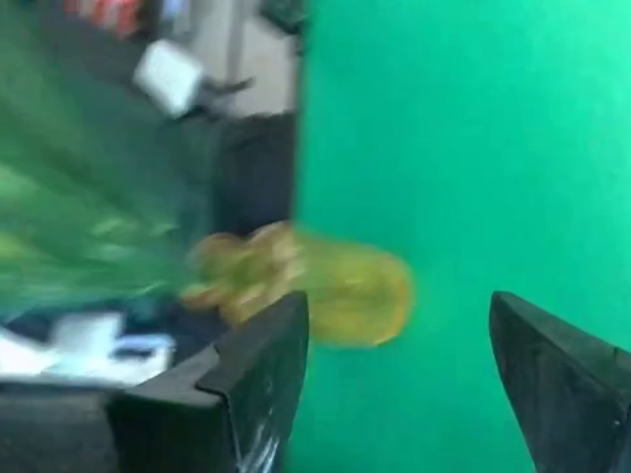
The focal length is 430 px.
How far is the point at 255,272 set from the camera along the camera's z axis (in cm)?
20.8

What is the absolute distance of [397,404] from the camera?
0.263m

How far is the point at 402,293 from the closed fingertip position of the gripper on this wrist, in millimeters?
164

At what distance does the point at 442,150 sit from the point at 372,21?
15.4cm

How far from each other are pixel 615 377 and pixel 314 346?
28.0 centimetres

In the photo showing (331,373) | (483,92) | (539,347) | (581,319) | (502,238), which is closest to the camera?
(539,347)

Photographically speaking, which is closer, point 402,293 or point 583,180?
point 583,180

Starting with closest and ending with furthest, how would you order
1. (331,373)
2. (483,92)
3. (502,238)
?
(502,238) < (483,92) < (331,373)

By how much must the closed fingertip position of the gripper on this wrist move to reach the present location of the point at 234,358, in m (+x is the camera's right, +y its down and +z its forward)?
(-0.035, 0.001, -0.036)

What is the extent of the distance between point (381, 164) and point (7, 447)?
11.77 inches

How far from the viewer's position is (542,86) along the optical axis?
0.778ft

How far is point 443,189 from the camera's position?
0.897ft

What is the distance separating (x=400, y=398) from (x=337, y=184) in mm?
173

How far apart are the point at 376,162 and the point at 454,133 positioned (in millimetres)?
67

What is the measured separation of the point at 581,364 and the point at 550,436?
19 millimetres

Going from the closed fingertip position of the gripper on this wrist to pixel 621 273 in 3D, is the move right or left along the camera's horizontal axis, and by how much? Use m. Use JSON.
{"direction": "right", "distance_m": 0.123}

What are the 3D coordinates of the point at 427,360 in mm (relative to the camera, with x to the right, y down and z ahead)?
(69, 76, 254)

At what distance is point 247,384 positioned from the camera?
6.5 centimetres

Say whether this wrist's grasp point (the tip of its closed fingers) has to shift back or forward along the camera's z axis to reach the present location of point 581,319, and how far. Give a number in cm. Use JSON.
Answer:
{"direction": "forward", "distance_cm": 8.8}

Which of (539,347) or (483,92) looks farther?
(483,92)

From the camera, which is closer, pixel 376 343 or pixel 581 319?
pixel 581 319

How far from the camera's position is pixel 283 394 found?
8.4cm

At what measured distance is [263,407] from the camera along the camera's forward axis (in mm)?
72

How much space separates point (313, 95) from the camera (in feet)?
1.306

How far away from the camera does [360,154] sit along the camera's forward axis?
337 millimetres

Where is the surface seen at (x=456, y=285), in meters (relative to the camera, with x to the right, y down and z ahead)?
(0.086, 0.030, 0.251)

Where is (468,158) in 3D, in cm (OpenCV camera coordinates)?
(9.8, -5.0, 26.4)
